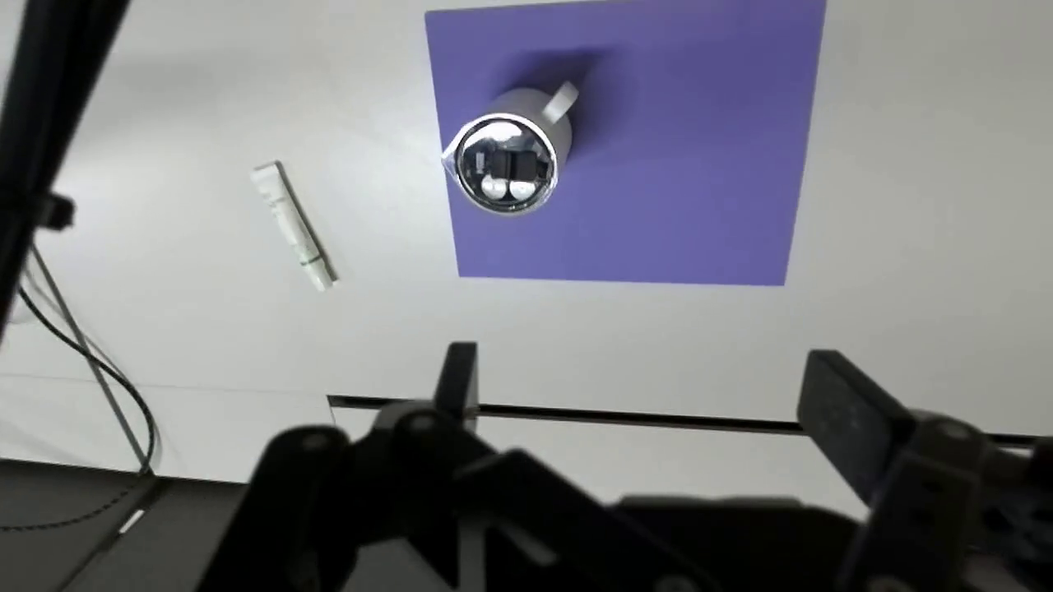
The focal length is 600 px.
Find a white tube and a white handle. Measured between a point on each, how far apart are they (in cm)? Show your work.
White tube: at (268, 178), depth ≈ 62.5 cm
White handle: at (564, 97), depth ≈ 46.9 cm
Offset in the image plane ≈ 29.9 cm
Depth offset = 62.5 − 46.9 = 15.6 cm
Straight-line distance = √(offset in the image plane² + depth offset²) = √(29.9² + 15.6²) = 33.7 cm
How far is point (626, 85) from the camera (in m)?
0.531
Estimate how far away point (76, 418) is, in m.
0.883
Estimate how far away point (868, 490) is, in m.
0.133
